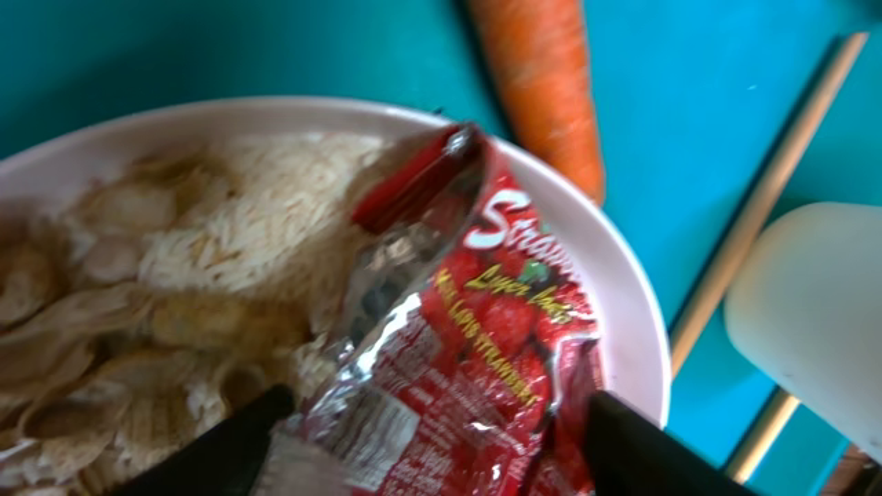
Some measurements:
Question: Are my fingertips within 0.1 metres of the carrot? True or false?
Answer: true

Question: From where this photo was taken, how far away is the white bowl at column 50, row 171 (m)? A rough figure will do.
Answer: 0.07 metres

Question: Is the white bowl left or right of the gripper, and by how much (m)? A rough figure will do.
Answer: 0.06 metres to the left

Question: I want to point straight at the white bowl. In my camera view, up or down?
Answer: up

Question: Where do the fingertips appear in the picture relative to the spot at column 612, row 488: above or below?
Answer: above

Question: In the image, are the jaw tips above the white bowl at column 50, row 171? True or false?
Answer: false

